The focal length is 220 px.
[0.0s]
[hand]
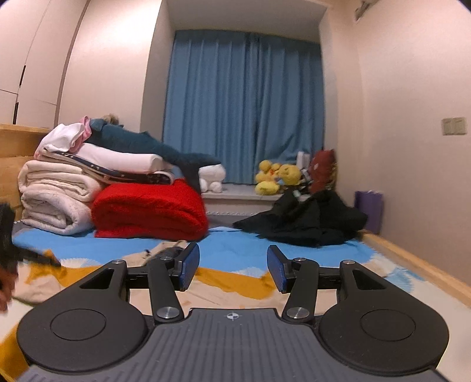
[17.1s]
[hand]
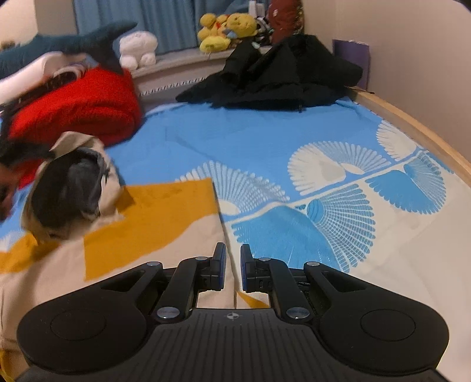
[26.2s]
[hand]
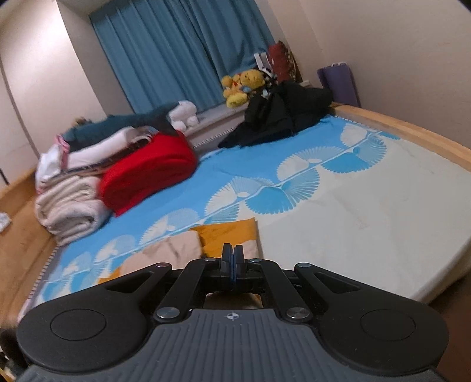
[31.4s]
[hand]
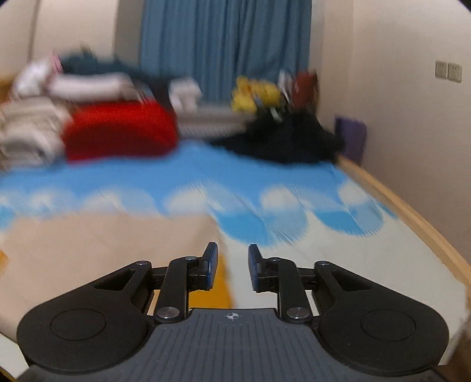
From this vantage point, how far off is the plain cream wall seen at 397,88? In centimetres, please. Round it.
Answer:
88 centimetres.
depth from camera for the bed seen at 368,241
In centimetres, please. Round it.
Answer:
52 centimetres.
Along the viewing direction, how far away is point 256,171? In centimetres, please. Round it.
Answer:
91 centimetres.
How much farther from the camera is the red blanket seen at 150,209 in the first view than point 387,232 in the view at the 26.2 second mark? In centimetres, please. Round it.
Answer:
53 centimetres.
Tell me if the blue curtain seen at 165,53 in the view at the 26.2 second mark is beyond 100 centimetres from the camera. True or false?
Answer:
True.
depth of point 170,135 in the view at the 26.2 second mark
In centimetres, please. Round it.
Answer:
122 centimetres.
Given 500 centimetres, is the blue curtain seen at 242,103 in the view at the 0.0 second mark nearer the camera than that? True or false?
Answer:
True.
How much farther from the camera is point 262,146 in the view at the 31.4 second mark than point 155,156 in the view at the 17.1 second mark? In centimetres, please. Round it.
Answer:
51 centimetres.
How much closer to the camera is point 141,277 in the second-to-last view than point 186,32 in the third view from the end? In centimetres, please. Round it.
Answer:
122 centimetres.
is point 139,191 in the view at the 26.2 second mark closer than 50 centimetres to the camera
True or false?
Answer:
False.
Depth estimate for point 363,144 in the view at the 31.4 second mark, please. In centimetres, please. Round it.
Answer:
126 centimetres.
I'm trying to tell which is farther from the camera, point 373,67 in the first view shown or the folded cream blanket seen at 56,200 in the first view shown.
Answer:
Point 373,67 in the first view shown.
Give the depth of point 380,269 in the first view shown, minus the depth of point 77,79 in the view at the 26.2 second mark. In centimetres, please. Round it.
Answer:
-50 centimetres.
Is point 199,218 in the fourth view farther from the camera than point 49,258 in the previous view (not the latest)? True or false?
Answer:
False.
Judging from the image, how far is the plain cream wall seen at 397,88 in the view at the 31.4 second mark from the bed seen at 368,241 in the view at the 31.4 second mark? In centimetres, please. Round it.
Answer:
99 centimetres.
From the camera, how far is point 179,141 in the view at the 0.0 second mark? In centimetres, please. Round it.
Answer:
202 centimetres.
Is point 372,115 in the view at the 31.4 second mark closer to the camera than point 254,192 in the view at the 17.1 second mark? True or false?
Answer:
False.
